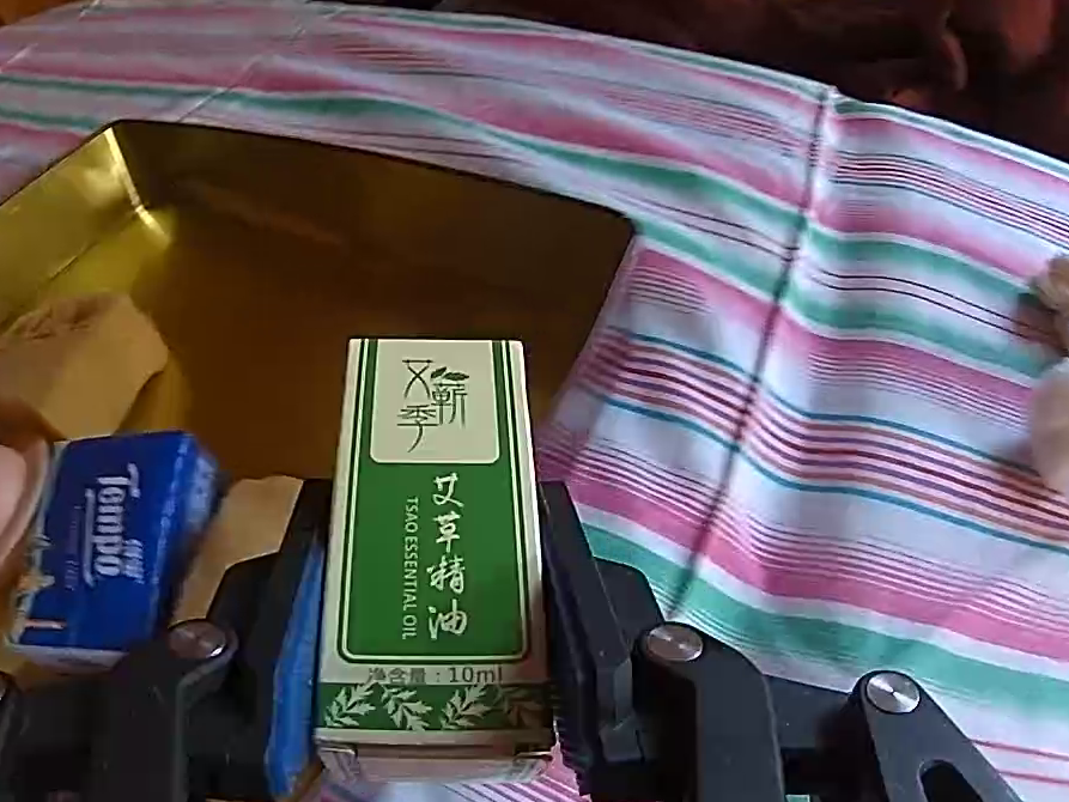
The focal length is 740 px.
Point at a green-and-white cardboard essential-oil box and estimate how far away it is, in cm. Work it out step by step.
Pixel: (433, 550)
Edges: (333, 545), (540, 549)
Size in the image = sqrt((540 - 333)^2 + (549 - 545)^2) = 207 px
Actual size: about 2.9 cm
Depth = focal length * actual size / size in the image = 740 * 2.9 / 207 = 10.4 cm
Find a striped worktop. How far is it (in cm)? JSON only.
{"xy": [855, 550], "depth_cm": 18.6}
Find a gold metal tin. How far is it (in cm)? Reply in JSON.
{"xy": [244, 189], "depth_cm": 33.2}
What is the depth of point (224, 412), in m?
0.259
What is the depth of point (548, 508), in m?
0.105
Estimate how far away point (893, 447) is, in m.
0.208
